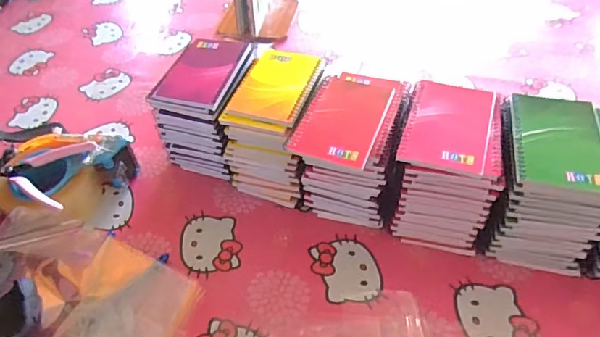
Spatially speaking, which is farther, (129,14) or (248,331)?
(129,14)

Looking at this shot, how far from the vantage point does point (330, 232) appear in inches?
22.13

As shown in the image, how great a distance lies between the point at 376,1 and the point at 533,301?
65.0cm

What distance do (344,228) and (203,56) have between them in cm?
28.7

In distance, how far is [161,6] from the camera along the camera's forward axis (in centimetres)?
93.0

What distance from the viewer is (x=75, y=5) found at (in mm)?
946

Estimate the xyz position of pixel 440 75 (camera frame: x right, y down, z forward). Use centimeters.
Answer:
(22.5, -15.1, 77.5)

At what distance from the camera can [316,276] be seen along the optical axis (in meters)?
0.523

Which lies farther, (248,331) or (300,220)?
(300,220)

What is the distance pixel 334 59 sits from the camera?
2.627 feet

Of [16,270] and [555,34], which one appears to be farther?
[555,34]

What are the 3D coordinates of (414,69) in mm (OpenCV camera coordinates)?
(185, -163, 784)

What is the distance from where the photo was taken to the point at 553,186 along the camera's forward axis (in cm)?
45.5

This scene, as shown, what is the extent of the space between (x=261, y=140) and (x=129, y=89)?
0.336 metres

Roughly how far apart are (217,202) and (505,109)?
352mm

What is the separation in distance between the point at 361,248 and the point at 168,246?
231 mm

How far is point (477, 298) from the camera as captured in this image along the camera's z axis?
510 mm

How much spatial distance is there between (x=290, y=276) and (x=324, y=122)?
6.96 inches

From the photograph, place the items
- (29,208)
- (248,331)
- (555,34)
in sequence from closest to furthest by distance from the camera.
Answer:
1. (248,331)
2. (29,208)
3. (555,34)

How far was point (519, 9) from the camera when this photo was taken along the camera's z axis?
2.944 feet

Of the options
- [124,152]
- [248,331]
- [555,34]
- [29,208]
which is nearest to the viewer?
[248,331]

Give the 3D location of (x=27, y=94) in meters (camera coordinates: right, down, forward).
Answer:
(-0.460, -0.125, 0.733)

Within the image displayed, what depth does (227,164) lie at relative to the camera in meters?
0.591
